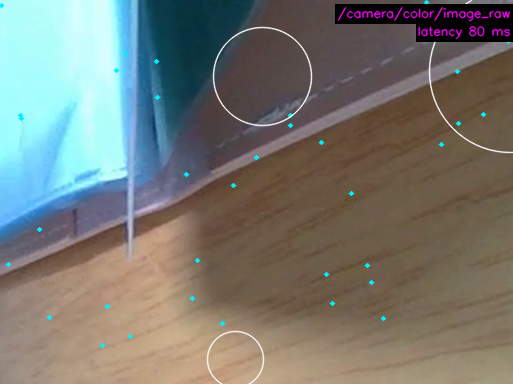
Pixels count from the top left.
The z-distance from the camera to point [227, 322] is 11.3 centimeters.
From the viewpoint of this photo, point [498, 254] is 8.6 centimeters away.
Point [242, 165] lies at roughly 11.5 centimeters from the camera.
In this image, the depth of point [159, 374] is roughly 12.2 centimeters.
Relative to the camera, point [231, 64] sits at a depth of 11.7 centimeters.
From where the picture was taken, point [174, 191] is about 12.3 centimeters away.
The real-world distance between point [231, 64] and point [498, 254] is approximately 5.3 centimeters.
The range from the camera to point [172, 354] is 12.1 centimeters.
